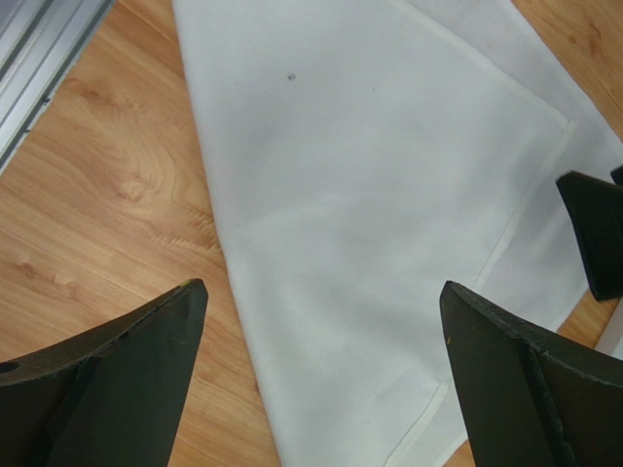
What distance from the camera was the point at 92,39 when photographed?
261 mm

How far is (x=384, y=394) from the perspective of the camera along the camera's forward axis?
1.127 ft

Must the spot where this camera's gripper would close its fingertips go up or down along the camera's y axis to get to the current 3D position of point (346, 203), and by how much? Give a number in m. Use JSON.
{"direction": "up", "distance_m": 0.042}

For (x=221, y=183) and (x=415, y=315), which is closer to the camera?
(x=221, y=183)

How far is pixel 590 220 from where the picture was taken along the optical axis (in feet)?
0.778

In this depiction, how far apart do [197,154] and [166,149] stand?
1.9 centimetres

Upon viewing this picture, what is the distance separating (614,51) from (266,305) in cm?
34.7

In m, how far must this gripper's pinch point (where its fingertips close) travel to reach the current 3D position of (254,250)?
0.159

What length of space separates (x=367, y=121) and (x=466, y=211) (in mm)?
108

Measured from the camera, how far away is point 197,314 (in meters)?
0.139

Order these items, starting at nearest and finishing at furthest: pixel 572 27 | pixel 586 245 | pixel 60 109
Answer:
pixel 586 245 < pixel 60 109 < pixel 572 27

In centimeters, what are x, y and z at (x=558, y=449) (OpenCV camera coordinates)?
(4.4, 3.9, 7.2)

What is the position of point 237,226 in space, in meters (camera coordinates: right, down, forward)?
(-0.052, -0.005, 0.297)

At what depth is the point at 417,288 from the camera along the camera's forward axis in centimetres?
33.2

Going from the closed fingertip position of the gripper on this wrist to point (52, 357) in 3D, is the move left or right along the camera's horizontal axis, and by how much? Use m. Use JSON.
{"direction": "left", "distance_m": 0.054}

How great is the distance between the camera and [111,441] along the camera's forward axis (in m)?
0.085

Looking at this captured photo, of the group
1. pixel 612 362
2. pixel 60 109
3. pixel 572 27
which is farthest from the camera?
pixel 572 27

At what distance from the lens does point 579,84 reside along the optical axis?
1.088 ft

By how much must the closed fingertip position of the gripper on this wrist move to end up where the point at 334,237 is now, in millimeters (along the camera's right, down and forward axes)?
(13, -17, 163)

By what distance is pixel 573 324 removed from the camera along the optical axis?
371 millimetres

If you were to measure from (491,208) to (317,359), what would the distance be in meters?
0.183

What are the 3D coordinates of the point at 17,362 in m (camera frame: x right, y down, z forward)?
(-0.055, 0.024, 0.079)

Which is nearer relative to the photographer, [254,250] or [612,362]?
[612,362]

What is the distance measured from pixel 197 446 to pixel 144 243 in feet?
0.526

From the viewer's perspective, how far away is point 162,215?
11.26 inches

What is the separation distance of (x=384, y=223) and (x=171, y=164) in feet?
0.513
